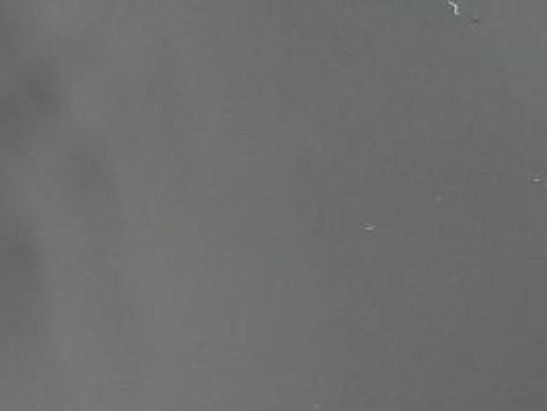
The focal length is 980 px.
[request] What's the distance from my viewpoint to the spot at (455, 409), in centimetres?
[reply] about 40.9 centimetres
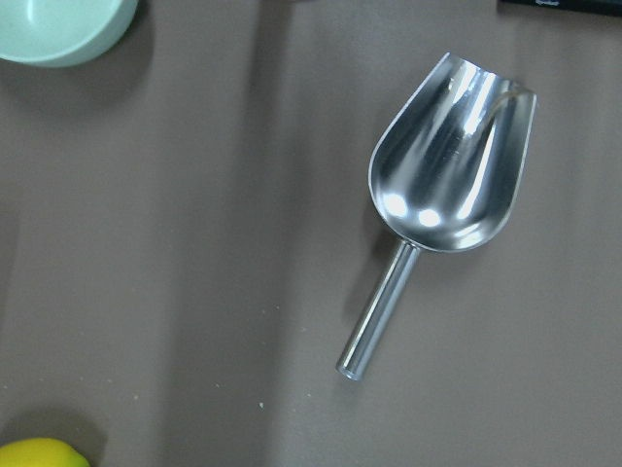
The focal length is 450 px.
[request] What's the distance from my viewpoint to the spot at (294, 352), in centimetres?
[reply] about 34.2 centimetres
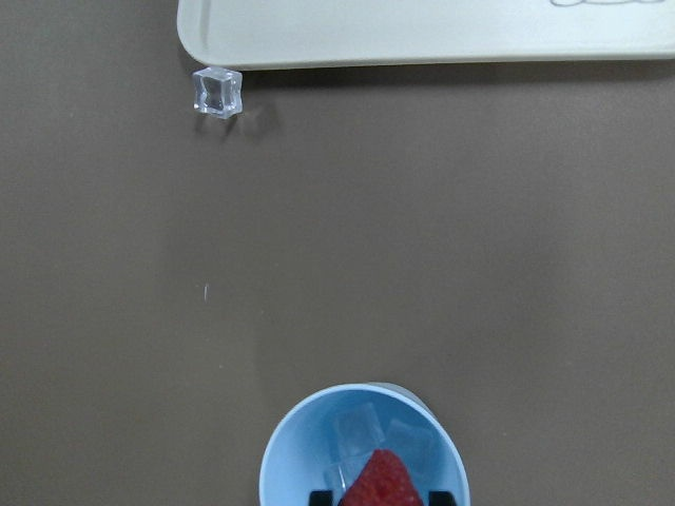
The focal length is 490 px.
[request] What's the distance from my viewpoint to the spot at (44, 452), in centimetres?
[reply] about 29.1 centimetres
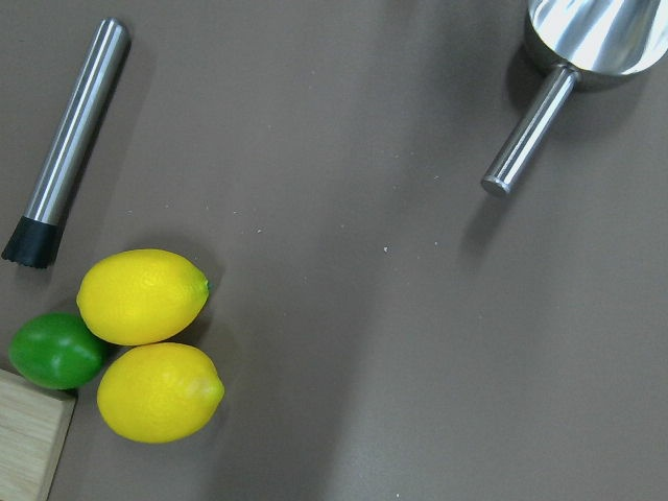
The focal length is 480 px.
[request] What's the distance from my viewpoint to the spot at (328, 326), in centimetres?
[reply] about 36.1 centimetres
